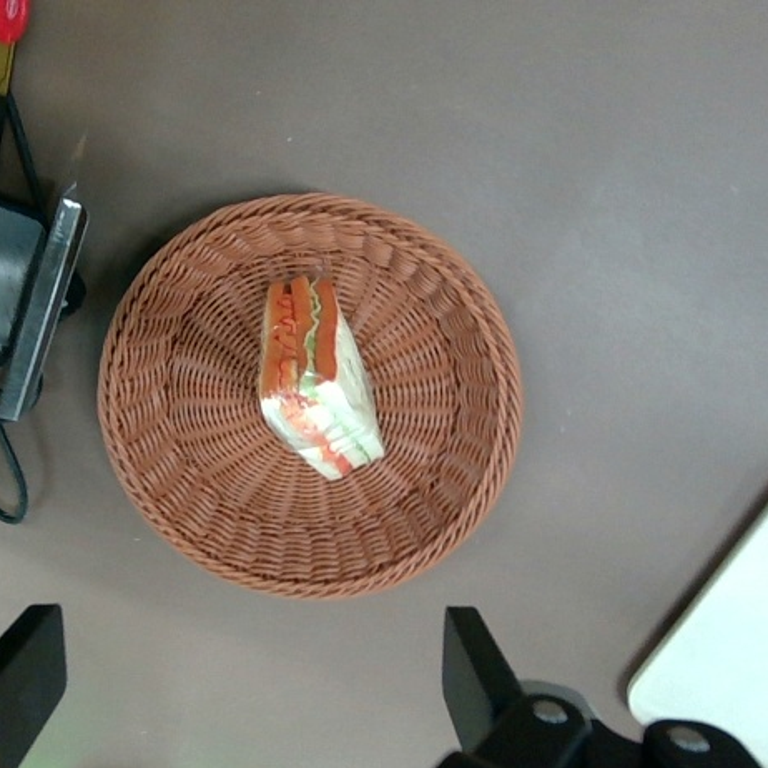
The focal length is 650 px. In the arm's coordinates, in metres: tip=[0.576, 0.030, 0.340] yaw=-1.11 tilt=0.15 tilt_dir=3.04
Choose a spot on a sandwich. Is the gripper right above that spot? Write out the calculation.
Sandwich: at (315, 391)
Spot straight below the gripper: (313, 394)
Error right in the picture ≈ 0.001 m
Error up in the picture ≈ 0.002 m
Picture right, in the arm's axes = (cos(yaw), sin(yaw)) = (cos(-1.11), sin(-1.11)) = (0.445, -0.896)
Picture up, in the arm's axes = (-sin(yaw), cos(yaw)) = (0.896, 0.445)
Move = error right · picture right + error up · picture up = 0.001 · (0.445, -0.896) + 0.002 · (0.896, 0.445) = (0.002, 0.000) m
Target = tip + move = (0.576, 0.030) + (0.002, 0.000) = (0.578, 0.030) m
Length of the move = √(0.002² + 0.000²) = 0.002 m
Lined up (within 0.02 m)? 0.002 < 0.02, so yes
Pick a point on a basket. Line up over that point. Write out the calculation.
Basket: at (196, 457)
Spot straight below the gripper: (313, 394)
Error right in the picture ≈ -0.101 m
Error up in the picture ≈ -0.089 m
Picture right, in the arm's axes = (cos(yaw), sin(yaw)) = (cos(-1.11), sin(-1.11)) = (0.445, -0.896)
Picture up, in the arm's axes = (-sin(yaw), cos(yaw)) = (0.896, 0.445)
Move = error right · picture right + error up · picture up = -0.101 · (0.445, -0.896) + (-0.089) · (0.896, 0.445) = (-0.125, 0.051) m
Target = tip + move = (0.576, 0.030) + (-0.125, 0.051) = (0.451, 0.081) m
Length of the move = √((-0.125)² + 0.051²) = 0.135 m
Lined up before moving (within 0.02 m)? 0.135 ≥ 0.02, so no
